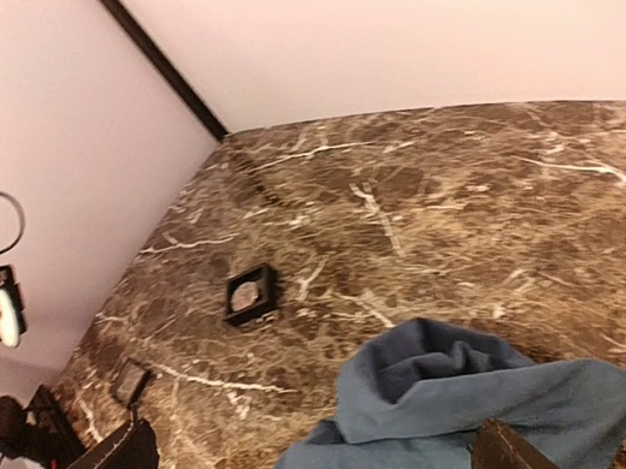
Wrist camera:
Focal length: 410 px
### Please tell me the depth of the garment at (458, 428) as seen from the camera.
21cm.

### Please tell me the depth of the point at (36, 307) as seen from the camera.
67cm.

### Please tell me the depth of the point at (350, 289) as seen from the camera.
46cm.

